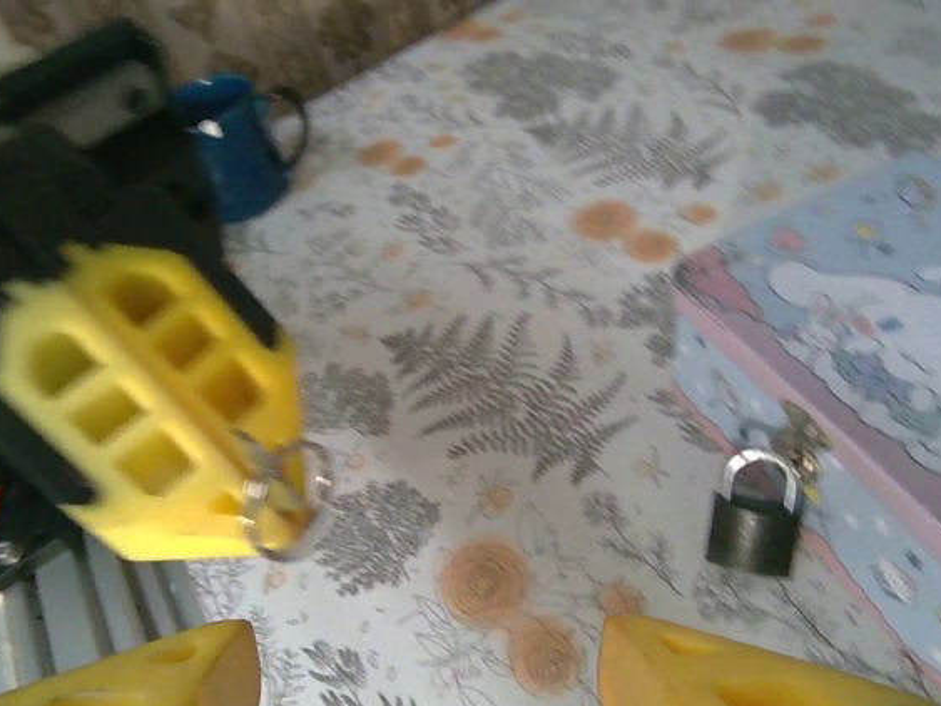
Left or right: which lateral move takes the gripper toward the pastel tin located at <868, 320>?
right
To bring the small dark padlock over to the pastel tin located at <868, 320>, does the robot need to move it down or up in the image?
up
is the robot hand on the right or left of the small dark padlock in this shot?
left
